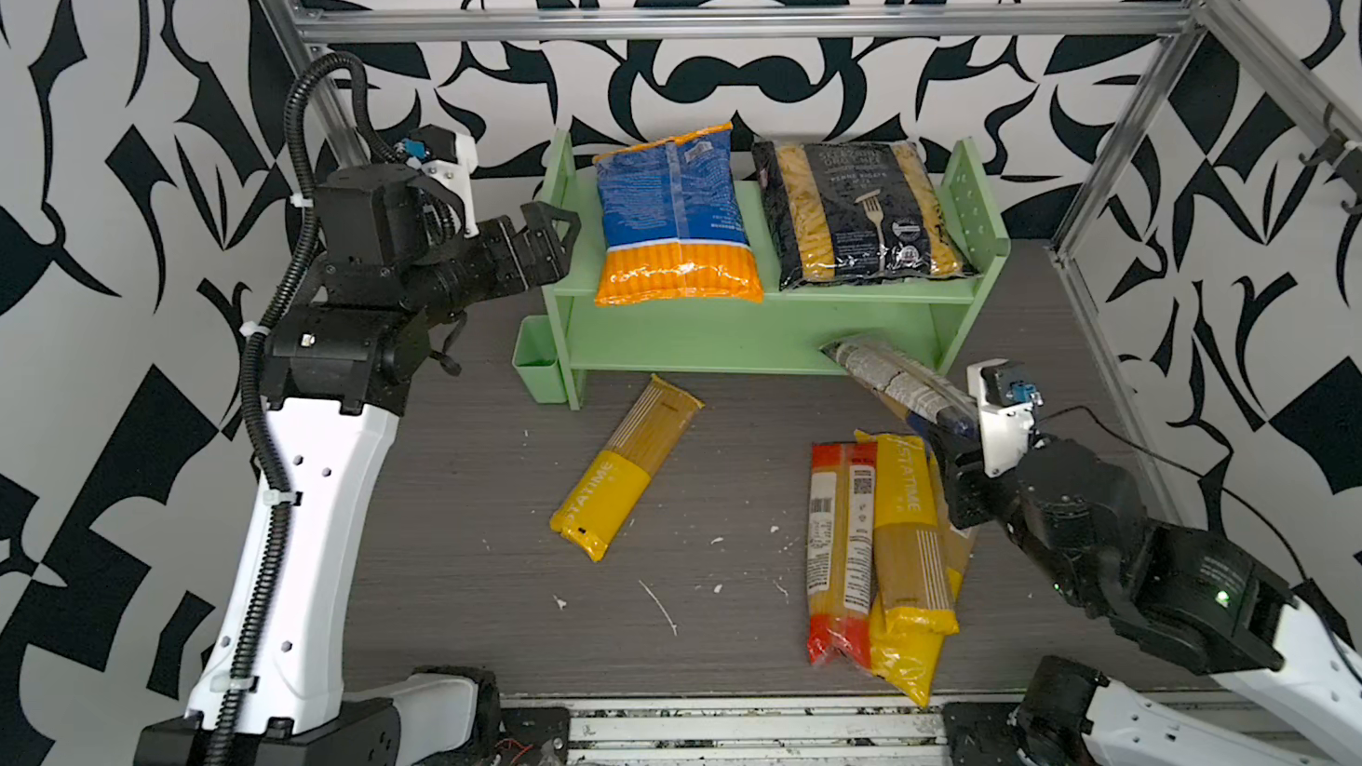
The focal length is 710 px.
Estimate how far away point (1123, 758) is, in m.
0.611
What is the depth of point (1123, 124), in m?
1.072
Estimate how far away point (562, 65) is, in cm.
101.4
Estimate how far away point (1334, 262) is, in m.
0.750
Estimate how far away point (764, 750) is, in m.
0.753
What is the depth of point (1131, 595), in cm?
47.8
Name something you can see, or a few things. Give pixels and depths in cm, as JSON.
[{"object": "black penne pasta bag", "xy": [859, 211], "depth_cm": 80.2}, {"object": "small green bin", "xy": [535, 356], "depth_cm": 105.3}]
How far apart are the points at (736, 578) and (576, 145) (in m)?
0.682
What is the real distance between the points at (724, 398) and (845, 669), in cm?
39.3
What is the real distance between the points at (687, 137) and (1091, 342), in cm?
74.8
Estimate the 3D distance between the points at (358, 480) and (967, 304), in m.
0.647
